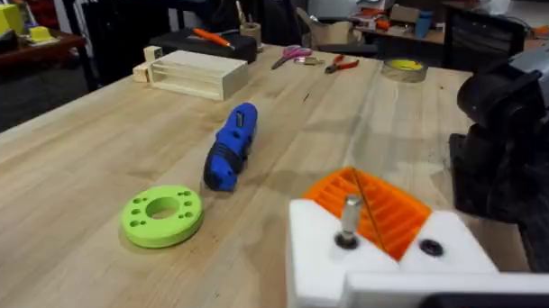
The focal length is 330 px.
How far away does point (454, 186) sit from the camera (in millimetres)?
443

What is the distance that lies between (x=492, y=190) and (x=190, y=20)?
2.253m

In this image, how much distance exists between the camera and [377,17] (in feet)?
6.680

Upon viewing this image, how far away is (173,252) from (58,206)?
0.174m

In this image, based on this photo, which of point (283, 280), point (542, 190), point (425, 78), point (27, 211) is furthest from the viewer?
point (425, 78)

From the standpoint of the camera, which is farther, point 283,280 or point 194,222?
point 194,222

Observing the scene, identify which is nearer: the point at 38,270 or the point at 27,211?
the point at 38,270

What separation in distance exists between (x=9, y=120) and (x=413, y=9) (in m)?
2.750

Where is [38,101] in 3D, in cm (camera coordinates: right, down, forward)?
(-181.8, -39.9, 252.3)

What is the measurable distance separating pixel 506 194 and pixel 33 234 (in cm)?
57.2

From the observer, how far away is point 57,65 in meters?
3.224

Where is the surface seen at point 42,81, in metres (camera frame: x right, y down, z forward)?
(-2.057, -0.650, 2.899)

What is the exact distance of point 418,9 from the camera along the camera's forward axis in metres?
2.035

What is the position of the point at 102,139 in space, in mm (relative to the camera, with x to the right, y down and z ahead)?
(-280, -23, 536)

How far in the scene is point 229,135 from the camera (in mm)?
475

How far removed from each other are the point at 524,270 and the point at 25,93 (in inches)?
130.80

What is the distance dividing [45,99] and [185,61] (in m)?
2.460

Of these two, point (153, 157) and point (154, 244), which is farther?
point (153, 157)

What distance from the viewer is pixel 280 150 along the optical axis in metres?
0.522

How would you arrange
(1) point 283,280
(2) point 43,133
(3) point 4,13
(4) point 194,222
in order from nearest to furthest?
(1) point 283,280
(4) point 194,222
(2) point 43,133
(3) point 4,13

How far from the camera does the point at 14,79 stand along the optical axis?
2927mm

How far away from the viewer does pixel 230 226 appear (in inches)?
15.10

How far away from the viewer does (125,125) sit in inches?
22.78
